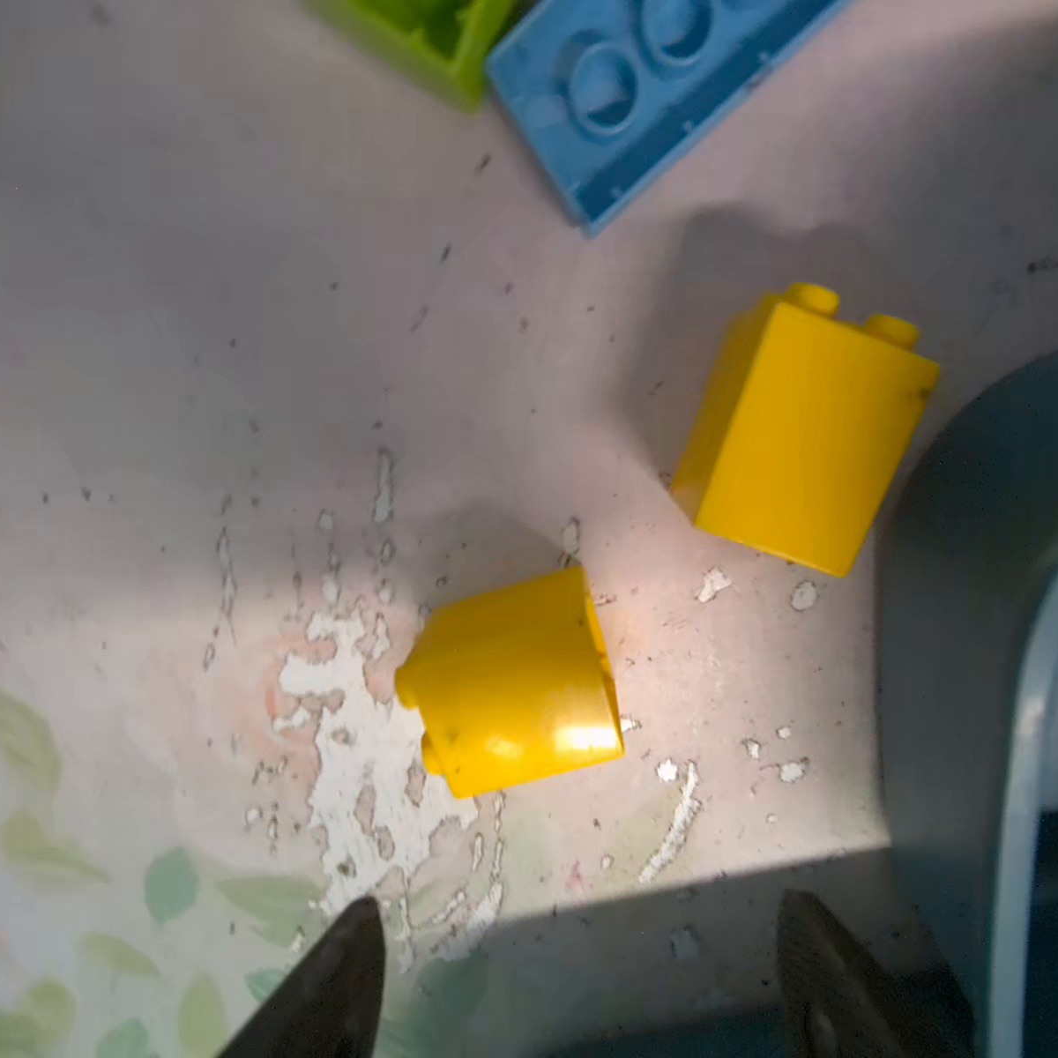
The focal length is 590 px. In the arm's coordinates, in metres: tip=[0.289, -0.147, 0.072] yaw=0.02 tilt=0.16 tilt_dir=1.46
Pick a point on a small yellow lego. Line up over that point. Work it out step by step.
Small yellow lego: at (822, 387)
Going straight down, the gripper lands at: (571, 779)
Error right in the image ≈ 0.044 m
Error up in the image ≈ 0.075 m
Image right, in the arm's axes = (cos(yaw), sin(yaw)) = (cos(0.02), sin(0.02)) = (1.000, 0.020)
Image up, in the arm's axes = (-sin(yaw), cos(yaw)) = (-0.020, 1.000)
Move = error right · image right + error up · image up = 0.044 · (1.000, 0.020) + 0.075 · (-0.020, 1.000) = (0.042, 0.076) m
New position = tip + move = (0.289, -0.147) + (0.042, 0.076) = (0.331, -0.071) m
Length of the move = √(0.042² + 0.076²) = 0.087 m
Lined up already (within 0.02 m)? 0.087 ≥ 0.02, so no
